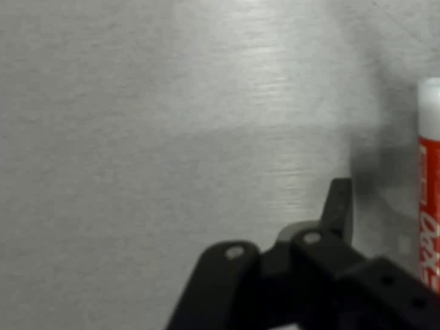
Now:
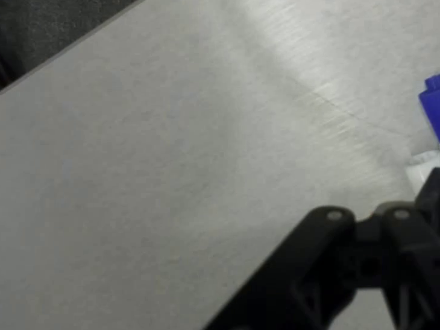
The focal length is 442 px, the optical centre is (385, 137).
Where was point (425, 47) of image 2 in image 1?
out of view
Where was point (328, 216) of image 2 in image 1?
on the gripper
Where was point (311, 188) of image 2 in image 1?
[274, 79]
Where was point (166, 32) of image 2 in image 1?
out of view
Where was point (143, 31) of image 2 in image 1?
out of view
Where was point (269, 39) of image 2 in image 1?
out of view
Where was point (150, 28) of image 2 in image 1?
out of view
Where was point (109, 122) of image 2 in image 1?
out of view
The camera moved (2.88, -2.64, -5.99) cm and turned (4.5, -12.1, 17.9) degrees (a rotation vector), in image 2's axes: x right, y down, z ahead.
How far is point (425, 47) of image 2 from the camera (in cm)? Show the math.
Match in image 1: out of view, so can't triangulate
Estimated depth: about 19.6 cm
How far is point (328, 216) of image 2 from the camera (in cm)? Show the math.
Match in image 1: it moves with the camera, so can't triangulate
Estimated depth: about 12.4 cm
